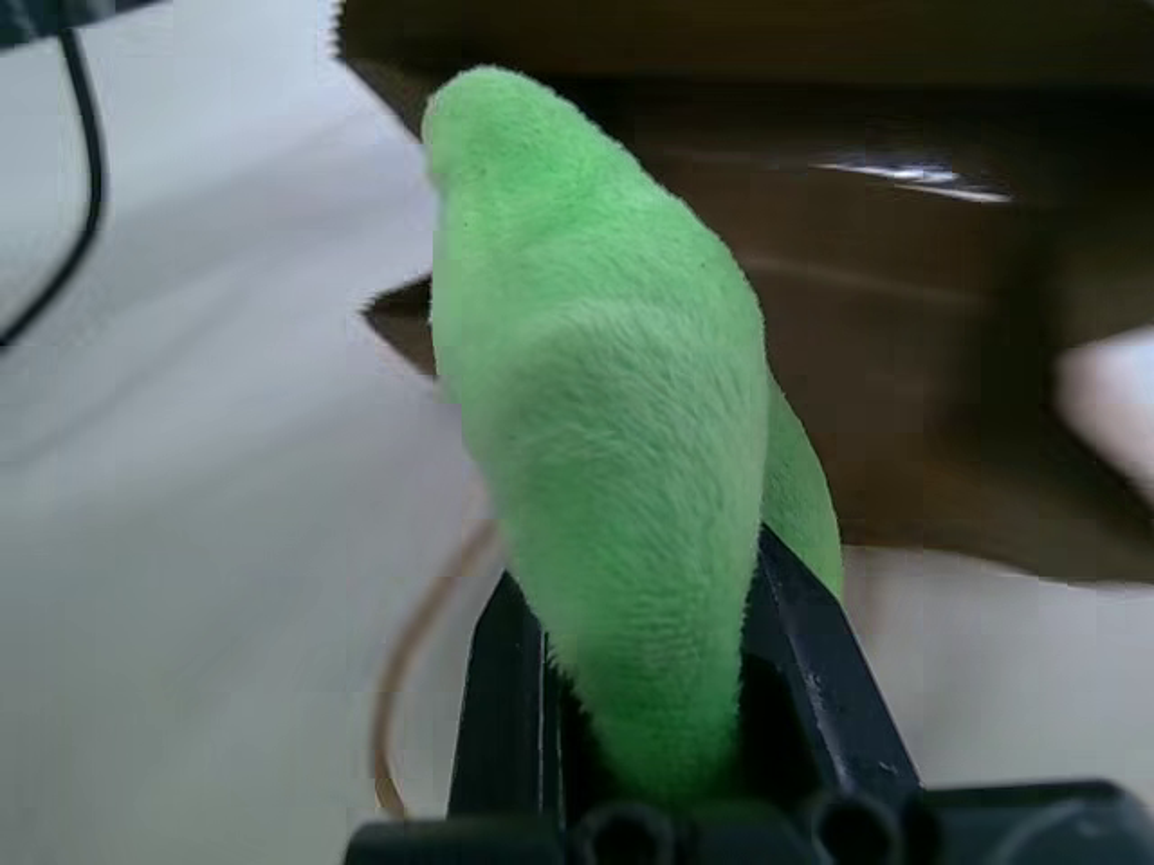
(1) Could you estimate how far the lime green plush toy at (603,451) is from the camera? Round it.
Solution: around 0.06m
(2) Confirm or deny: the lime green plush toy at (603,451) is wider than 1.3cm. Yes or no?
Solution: yes
